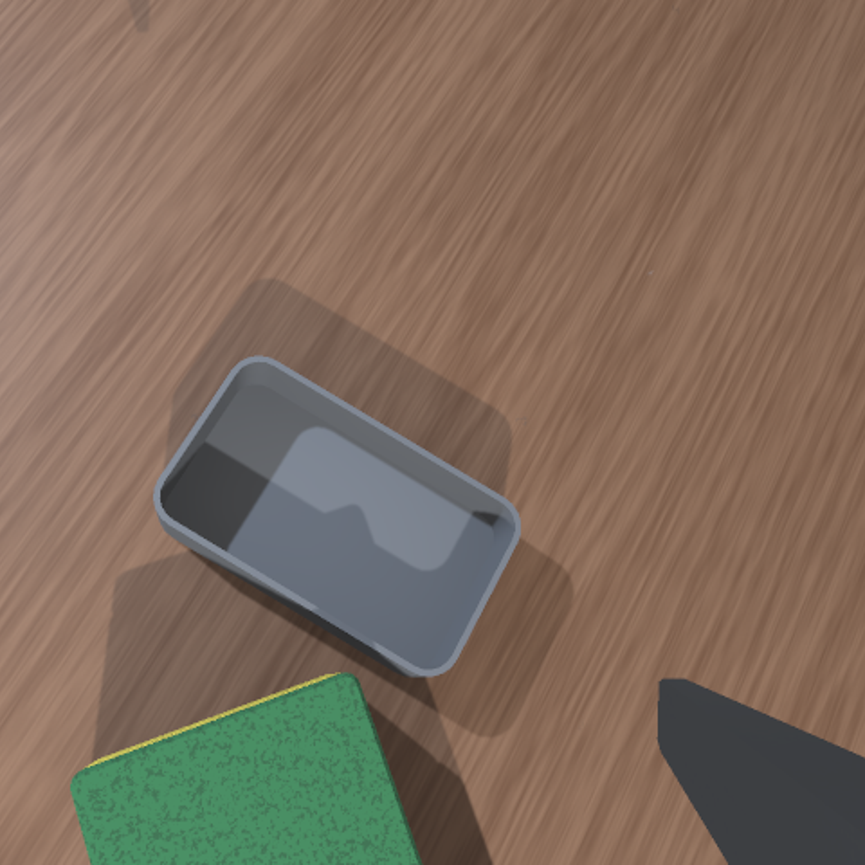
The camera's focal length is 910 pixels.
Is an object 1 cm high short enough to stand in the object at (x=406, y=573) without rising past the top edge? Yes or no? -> Yes
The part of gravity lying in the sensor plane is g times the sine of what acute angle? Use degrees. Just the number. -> 20
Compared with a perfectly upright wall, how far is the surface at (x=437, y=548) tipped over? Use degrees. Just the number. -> 90
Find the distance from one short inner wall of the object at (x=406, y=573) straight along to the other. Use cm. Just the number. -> 9
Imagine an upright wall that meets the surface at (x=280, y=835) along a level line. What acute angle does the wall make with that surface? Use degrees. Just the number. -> 90
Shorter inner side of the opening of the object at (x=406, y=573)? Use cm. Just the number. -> 5
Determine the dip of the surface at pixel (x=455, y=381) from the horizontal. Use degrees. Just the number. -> 0
